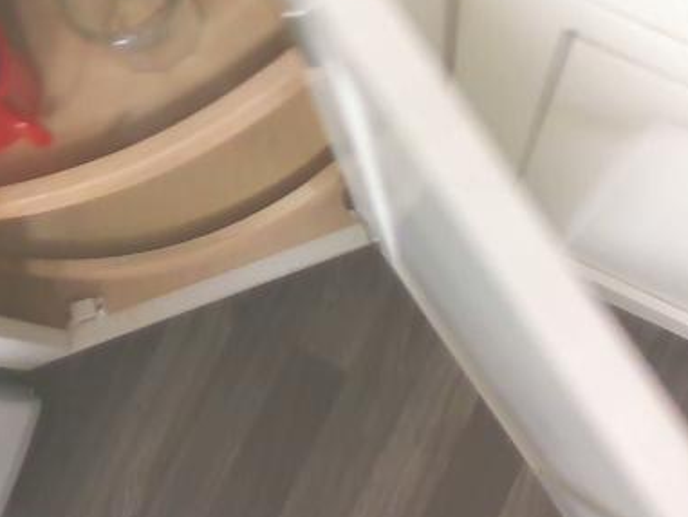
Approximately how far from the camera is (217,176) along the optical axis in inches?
40.48

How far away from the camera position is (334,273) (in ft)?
3.774

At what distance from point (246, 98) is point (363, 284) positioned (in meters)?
0.477

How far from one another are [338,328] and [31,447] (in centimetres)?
34.6

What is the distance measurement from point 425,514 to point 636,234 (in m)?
0.444

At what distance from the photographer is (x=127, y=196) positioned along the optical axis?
3.383ft

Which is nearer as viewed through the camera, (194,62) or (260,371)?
(194,62)

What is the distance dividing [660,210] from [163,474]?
63.8 centimetres

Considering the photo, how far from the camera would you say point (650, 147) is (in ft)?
1.934

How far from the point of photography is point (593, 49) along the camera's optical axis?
499 mm

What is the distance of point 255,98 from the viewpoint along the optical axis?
2.286ft

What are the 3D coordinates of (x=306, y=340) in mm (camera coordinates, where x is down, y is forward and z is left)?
(86, 1144, 40)

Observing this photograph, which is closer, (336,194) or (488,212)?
(488,212)

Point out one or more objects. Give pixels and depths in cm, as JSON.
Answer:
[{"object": "curved cabinet shelf", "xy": [148, 167], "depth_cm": 70.1}]

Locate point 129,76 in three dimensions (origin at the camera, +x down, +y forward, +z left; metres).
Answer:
(-0.123, 0.732, 0.145)

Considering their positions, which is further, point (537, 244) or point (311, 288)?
point (311, 288)

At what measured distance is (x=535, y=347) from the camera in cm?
33.9

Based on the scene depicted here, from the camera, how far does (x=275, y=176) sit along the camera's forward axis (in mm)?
1026
